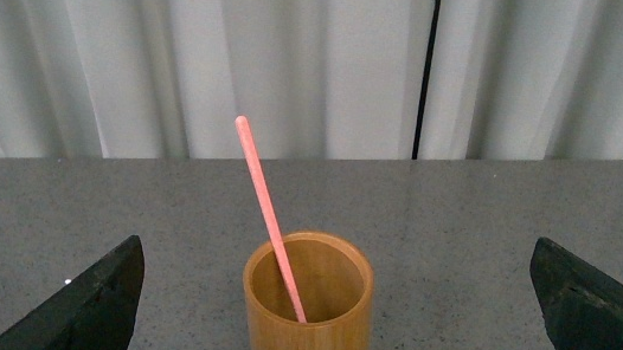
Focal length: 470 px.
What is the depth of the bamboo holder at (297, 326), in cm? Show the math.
True size ~ 7.3 cm
Opposite edges: (249, 326), (368, 326)
Size in the image = 368 - 249 = 119 px
Distance = focal length * true size / size in the image = 470 * 7.3 / 119 = 28.8 cm
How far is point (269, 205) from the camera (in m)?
0.316
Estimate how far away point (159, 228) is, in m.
0.543
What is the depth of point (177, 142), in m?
0.705
